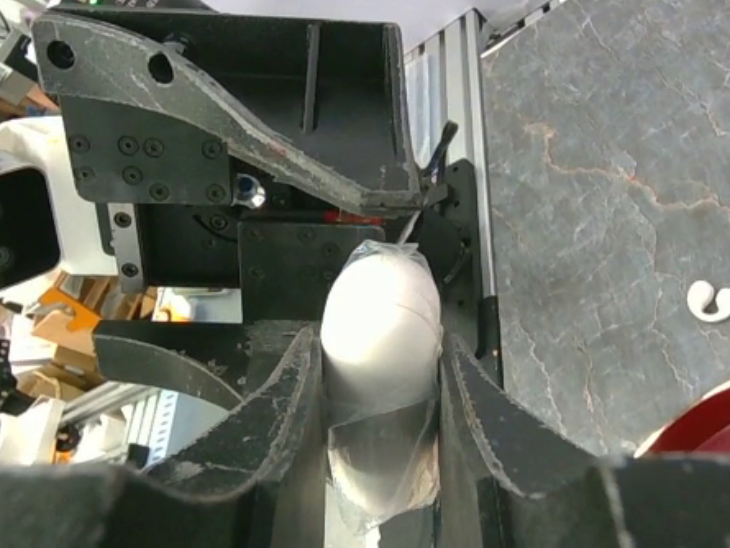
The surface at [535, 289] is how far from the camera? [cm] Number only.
48.0
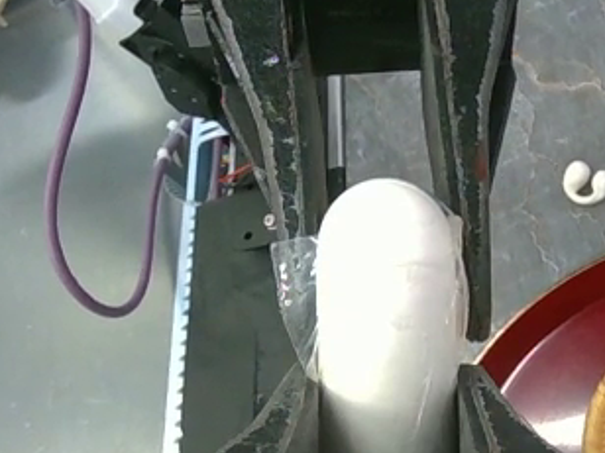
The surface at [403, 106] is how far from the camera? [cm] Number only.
52.5
